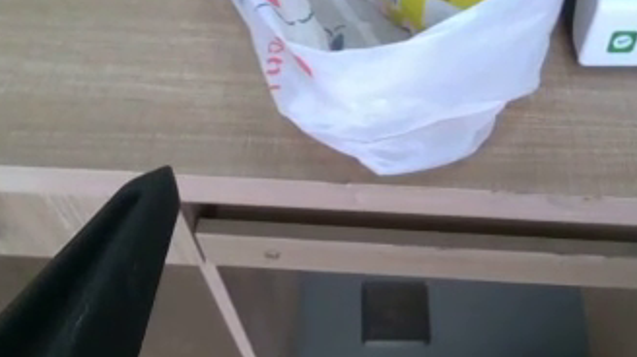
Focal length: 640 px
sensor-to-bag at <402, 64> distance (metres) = 0.311
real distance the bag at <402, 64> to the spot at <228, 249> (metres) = 0.245
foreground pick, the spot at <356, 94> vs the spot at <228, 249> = spot at <356, 94>
